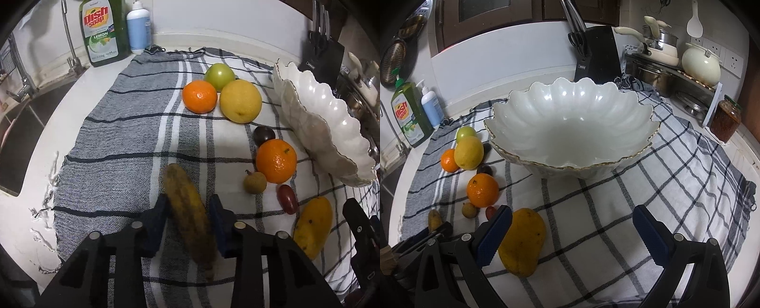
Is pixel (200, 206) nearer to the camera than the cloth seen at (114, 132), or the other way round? Pixel (200, 206).
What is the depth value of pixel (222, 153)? Approx. 15.7 centimeters.
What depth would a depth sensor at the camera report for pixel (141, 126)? Approx. 16.9 centimeters.
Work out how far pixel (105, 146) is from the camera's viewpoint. Approx. 15.1 centimeters.
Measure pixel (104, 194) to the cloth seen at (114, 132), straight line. Approx. 7.7 centimeters.
